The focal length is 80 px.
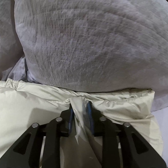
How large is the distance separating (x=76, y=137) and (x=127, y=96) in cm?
10.0

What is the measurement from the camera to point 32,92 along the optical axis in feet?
0.41

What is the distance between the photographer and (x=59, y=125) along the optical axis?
0.07 m

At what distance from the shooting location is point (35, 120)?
0.10 meters

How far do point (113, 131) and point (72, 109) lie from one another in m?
0.06

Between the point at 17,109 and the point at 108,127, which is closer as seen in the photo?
the point at 108,127

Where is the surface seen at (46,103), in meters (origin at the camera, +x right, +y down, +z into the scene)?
(-0.058, 0.031, 0.113)

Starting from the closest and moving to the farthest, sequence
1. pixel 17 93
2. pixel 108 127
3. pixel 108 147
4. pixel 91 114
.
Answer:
pixel 108 147
pixel 108 127
pixel 91 114
pixel 17 93

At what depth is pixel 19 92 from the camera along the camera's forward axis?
0.12 metres

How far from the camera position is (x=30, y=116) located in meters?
0.10

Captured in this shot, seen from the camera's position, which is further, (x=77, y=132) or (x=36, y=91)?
(x=36, y=91)

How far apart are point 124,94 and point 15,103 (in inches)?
7.67

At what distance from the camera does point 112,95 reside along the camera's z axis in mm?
121

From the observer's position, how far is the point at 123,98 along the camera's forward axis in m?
0.12

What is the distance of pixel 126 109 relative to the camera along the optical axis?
0.343 feet

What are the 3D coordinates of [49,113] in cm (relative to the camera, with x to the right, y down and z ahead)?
(-5.1, 4.4, 10.5)

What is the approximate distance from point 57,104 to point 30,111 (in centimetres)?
4.9
